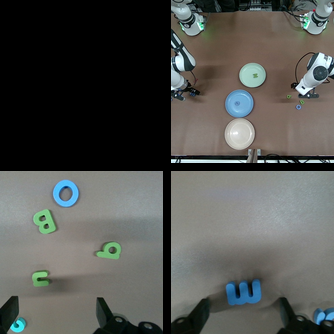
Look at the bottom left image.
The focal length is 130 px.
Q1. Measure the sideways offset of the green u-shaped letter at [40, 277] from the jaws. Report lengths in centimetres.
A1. left: 2.9

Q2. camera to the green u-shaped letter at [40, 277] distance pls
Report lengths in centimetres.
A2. 20.8

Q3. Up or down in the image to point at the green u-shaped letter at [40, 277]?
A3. up

